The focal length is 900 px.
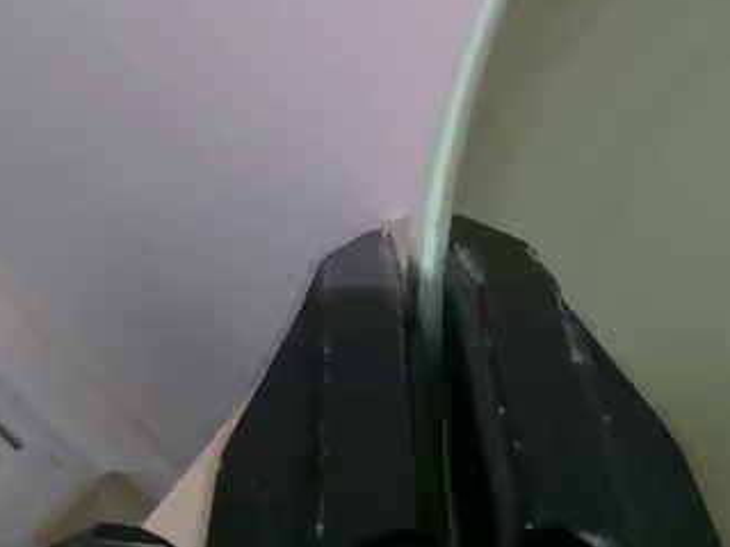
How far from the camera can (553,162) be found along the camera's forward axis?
0.408 ft

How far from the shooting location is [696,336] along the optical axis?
140 millimetres

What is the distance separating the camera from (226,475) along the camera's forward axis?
65mm

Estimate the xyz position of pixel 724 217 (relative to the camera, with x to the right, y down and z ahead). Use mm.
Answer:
(57, -9, 144)

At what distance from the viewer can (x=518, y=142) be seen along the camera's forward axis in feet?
0.389

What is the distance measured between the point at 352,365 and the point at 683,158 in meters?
0.089

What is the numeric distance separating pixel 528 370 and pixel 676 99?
0.085 meters

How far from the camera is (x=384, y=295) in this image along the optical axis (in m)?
0.077

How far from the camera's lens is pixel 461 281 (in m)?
0.079

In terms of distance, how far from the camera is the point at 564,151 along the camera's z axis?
12.6cm

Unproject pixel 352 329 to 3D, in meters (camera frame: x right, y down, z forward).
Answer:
(-0.001, 0.004, 0.073)

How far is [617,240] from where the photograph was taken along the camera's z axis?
13.3 centimetres

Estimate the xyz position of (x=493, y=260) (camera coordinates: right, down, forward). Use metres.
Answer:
(0.011, -0.001, 0.081)

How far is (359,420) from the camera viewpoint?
0.066 meters
